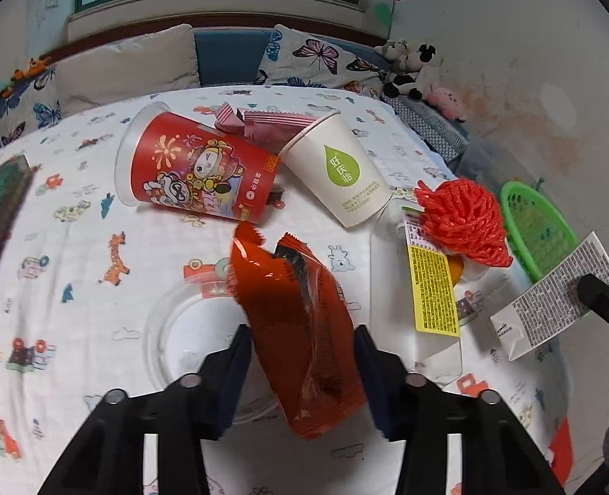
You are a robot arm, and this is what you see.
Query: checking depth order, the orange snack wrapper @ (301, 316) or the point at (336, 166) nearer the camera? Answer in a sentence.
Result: Comparing how far the orange snack wrapper @ (301, 316) and the point at (336, 166) are from the camera, the nearer is the orange snack wrapper @ (301, 316).
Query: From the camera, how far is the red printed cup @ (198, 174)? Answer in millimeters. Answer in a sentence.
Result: Judging by eye, the red printed cup @ (198, 174) is 165 millimetres from the camera.
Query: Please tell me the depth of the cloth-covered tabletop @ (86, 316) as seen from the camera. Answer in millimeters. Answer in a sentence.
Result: In this image, the depth of the cloth-covered tabletop @ (86, 316) is roughly 137 millimetres.
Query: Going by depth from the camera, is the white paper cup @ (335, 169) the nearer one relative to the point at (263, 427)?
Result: No.
